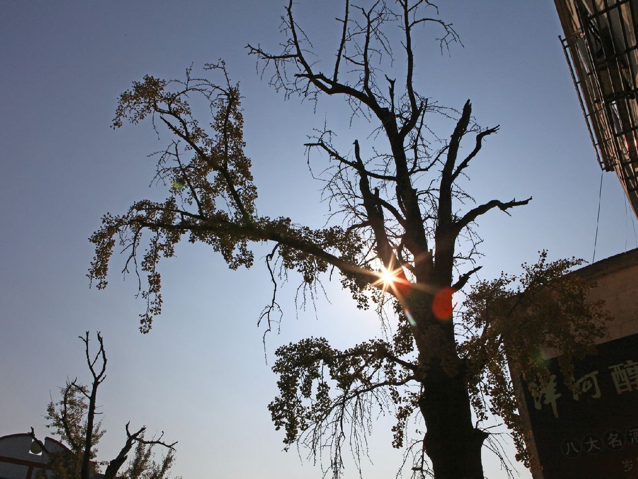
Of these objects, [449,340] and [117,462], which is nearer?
[449,340]

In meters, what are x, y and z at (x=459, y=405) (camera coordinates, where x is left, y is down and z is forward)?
(-2.12, 2.49, 7.12)

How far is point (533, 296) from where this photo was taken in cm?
784

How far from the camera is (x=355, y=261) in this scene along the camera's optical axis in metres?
8.85

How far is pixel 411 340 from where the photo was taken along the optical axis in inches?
322

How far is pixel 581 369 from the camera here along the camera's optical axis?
13499 mm

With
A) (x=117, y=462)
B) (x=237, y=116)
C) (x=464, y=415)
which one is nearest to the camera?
(x=464, y=415)

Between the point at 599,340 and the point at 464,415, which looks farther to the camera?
the point at 599,340

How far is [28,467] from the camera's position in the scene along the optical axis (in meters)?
30.6

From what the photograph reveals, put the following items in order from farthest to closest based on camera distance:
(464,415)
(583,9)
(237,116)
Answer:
(237,116) → (464,415) → (583,9)

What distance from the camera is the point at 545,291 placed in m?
7.90

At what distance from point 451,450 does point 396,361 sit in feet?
5.15

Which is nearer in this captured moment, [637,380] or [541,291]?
[541,291]

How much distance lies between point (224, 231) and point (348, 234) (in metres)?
2.34

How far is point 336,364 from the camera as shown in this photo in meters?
8.09

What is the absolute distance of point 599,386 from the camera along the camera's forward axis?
513 inches

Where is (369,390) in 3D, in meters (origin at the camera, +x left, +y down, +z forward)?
(-0.84, 2.54, 7.93)

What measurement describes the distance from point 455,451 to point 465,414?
0.58 meters

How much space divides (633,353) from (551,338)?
6439mm

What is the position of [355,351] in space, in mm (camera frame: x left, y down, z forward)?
(-629, 1915, 8100)

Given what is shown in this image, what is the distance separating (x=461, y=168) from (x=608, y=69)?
442 centimetres

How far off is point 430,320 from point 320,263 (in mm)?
2317

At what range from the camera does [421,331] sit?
7.52 metres
